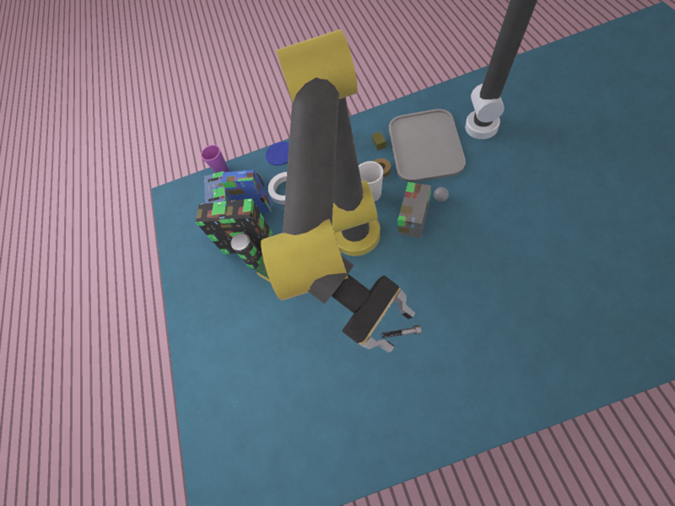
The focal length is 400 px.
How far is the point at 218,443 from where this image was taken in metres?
0.979

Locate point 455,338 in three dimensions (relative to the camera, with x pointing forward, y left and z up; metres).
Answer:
(1.004, -0.296, -0.215)

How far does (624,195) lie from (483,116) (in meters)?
0.444

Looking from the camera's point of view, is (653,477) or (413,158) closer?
(413,158)

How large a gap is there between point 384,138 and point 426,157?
0.150 m

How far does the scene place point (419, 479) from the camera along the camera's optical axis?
156.8 cm

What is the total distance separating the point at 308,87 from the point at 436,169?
2.219 ft

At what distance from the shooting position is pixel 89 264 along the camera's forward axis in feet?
7.559

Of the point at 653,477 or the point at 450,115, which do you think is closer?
the point at 450,115

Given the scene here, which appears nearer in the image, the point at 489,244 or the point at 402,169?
the point at 489,244

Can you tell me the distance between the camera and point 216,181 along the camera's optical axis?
1271 millimetres

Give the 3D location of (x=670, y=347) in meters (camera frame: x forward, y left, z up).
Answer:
(0.919, -0.766, -0.217)

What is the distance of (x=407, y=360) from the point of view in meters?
0.998

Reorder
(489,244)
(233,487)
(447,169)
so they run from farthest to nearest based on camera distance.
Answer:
(447,169) > (489,244) > (233,487)

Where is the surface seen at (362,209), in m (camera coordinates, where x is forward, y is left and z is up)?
(1.001, -0.062, 0.109)

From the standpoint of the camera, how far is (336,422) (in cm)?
95.9

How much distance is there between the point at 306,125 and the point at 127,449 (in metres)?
1.813

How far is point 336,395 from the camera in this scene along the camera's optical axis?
98.7cm

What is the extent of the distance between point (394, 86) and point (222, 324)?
204.7 cm

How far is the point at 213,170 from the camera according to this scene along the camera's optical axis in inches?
53.11

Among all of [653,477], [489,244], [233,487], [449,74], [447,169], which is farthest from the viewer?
[449,74]

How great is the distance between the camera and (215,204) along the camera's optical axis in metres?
1.079

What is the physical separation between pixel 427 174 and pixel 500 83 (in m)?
0.315
